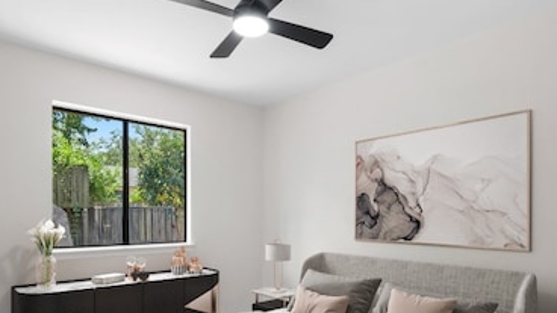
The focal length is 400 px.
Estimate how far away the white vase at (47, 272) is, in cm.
343.9
